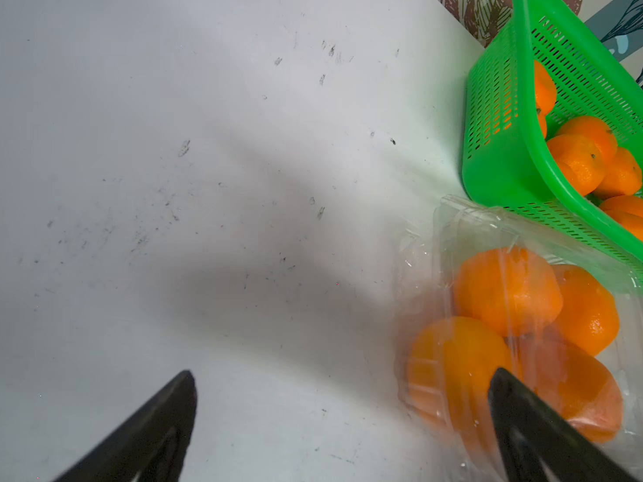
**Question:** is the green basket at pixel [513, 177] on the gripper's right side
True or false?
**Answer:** True.

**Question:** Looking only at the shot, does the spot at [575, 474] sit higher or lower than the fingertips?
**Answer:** Lower.

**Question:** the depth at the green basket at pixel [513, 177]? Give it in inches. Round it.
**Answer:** 10 inches.

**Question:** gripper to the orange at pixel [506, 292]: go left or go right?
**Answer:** Right.

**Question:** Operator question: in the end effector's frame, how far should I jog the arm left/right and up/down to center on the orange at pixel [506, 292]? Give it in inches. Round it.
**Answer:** Right by 5 inches, down by 2 inches.

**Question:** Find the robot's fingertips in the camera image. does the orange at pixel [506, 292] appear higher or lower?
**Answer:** Higher.

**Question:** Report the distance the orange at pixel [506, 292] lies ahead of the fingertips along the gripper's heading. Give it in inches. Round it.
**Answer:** 4 inches.

